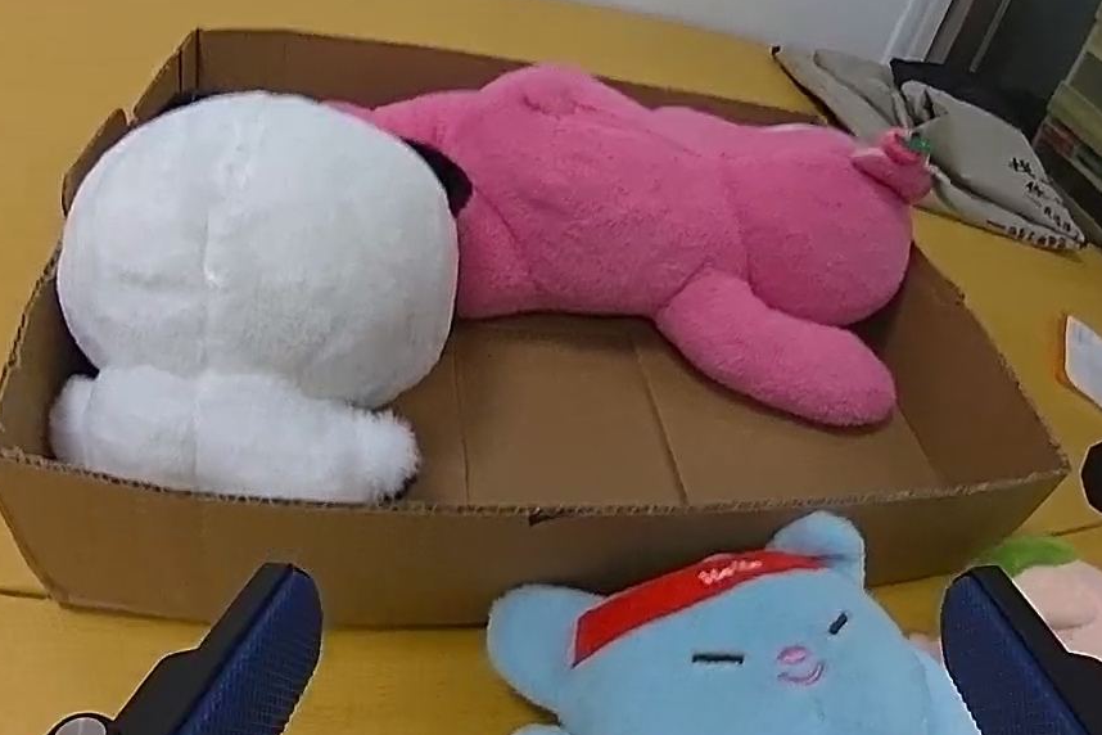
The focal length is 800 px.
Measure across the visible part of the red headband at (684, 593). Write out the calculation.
Physical size: about 7.4 cm
Opposite edges: (574, 637), (789, 553)
Apparent size = sqrt((789 - 574)^2 + (637 - 553)^2) = 231 px
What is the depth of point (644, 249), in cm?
38.3
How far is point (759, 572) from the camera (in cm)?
23.2
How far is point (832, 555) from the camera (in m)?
0.270
